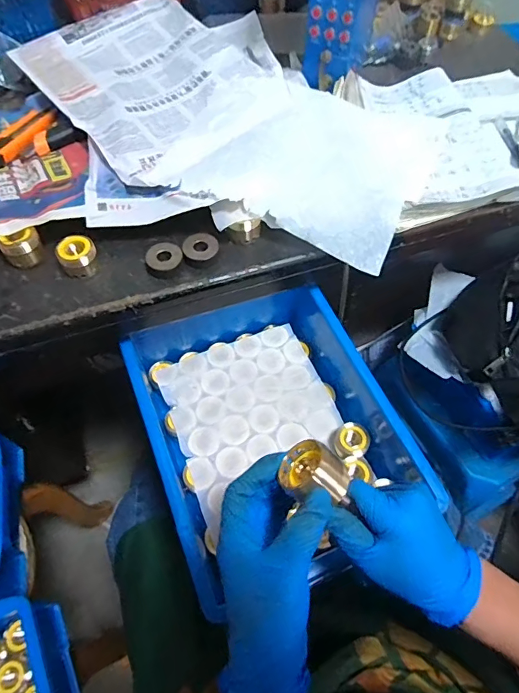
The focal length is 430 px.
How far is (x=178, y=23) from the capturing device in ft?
2.052

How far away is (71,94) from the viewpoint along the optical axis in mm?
556

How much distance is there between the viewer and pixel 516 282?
62.0cm

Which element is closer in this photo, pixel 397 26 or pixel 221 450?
pixel 221 450

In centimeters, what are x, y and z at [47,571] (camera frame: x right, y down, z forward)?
(-49.6, 52.5, 101.4)

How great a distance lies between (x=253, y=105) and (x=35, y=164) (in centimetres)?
27.7

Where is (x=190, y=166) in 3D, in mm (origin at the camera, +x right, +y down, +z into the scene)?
(-79, -205, 493)

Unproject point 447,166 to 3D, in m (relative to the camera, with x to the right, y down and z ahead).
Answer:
(0.240, -0.229, 0.553)

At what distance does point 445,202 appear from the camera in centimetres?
52.3

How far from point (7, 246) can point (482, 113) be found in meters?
0.644

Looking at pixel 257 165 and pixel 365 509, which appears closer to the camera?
pixel 365 509

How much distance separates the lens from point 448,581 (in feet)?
0.978

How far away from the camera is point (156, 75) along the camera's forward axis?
587 millimetres

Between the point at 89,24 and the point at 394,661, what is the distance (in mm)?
874

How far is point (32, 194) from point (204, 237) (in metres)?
0.205

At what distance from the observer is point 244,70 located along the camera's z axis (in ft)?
1.875

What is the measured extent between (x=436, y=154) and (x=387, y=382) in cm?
40.9

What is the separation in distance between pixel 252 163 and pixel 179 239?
11.9 cm

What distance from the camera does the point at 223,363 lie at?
0.611 m

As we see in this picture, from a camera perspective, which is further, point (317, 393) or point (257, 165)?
point (317, 393)

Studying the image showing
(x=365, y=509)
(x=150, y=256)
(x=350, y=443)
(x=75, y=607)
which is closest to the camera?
(x=365, y=509)

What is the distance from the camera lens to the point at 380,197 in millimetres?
519

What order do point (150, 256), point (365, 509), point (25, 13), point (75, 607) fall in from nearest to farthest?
point (365, 509)
point (150, 256)
point (25, 13)
point (75, 607)
